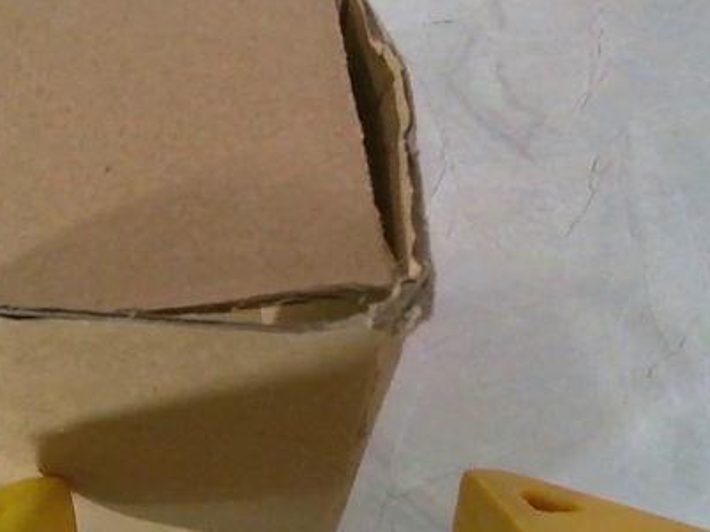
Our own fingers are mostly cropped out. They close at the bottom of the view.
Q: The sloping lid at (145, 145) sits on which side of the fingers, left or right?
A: left
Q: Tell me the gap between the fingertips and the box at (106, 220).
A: 5 cm
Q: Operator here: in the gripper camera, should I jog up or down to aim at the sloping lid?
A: up
